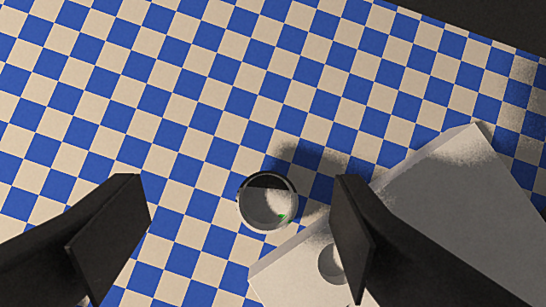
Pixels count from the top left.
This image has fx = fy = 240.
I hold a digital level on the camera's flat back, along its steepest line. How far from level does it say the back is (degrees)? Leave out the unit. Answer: 5
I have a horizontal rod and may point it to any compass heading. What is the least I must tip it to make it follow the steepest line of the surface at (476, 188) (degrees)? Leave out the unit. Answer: 0
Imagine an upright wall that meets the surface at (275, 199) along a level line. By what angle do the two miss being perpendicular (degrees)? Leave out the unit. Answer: 0
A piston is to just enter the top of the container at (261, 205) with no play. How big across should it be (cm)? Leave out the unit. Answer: 3
